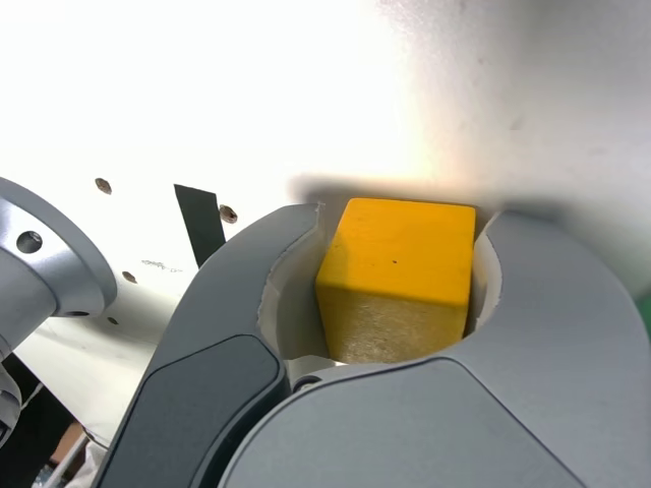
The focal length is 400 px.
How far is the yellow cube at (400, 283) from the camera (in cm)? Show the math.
Real size ≈ 3.9 cm
Endpoints: (316, 277), (469, 288)
Size in pixels = sqrt((469 - 316)^2 + (288 - 277)^2) = 153 px
Depth = focal length * real size / size in pixels = 400 * 3.9 / 153 = 10.2 cm
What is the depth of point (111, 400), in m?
0.418
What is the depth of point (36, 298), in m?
0.211
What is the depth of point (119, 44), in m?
0.129
